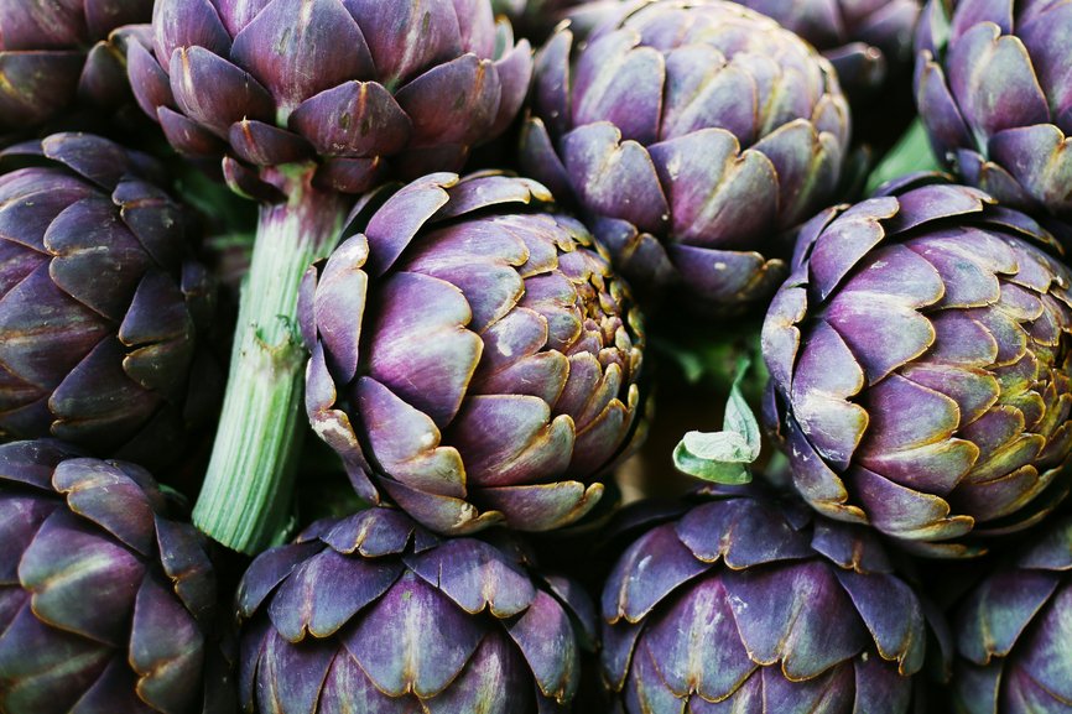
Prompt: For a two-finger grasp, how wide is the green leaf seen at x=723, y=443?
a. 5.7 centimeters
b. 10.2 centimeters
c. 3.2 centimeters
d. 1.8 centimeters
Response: d. 1.8 centimeters

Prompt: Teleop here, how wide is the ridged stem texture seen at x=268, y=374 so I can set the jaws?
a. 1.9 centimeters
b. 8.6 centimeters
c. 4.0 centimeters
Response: a. 1.9 centimeters

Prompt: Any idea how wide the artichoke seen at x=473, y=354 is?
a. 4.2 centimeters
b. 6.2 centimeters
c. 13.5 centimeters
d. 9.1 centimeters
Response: d. 9.1 centimeters

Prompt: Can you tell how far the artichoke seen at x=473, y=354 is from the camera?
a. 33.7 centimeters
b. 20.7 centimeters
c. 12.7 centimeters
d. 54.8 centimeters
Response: a. 33.7 centimeters

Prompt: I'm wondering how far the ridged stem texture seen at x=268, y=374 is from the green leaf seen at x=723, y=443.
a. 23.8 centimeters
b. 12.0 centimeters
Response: b. 12.0 centimeters

